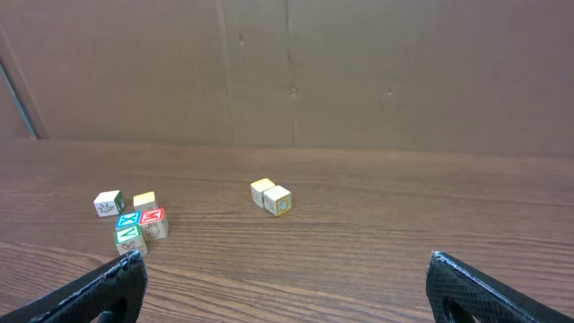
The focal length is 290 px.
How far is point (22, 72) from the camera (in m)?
0.805
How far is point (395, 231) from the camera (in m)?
0.376
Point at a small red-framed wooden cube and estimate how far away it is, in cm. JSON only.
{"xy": [154, 225], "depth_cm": 39.1}
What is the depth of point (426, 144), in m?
0.585
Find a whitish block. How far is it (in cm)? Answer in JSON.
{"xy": [278, 196], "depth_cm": 41.9}
